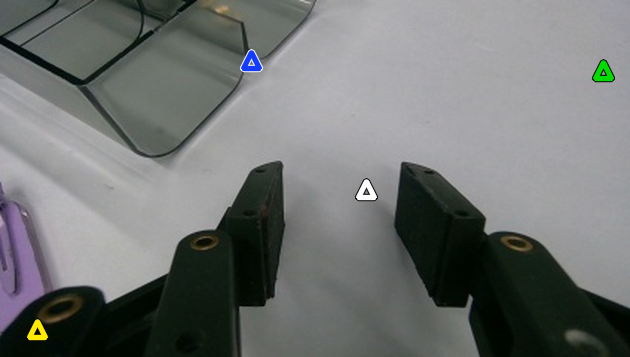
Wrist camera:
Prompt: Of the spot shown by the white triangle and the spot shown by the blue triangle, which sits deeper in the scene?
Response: the spot shown by the blue triangle

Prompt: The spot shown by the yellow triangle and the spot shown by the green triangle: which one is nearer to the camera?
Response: the spot shown by the yellow triangle

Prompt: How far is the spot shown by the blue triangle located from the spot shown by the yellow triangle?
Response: 128mm

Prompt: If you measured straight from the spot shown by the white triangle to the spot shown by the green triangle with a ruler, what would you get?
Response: 128mm

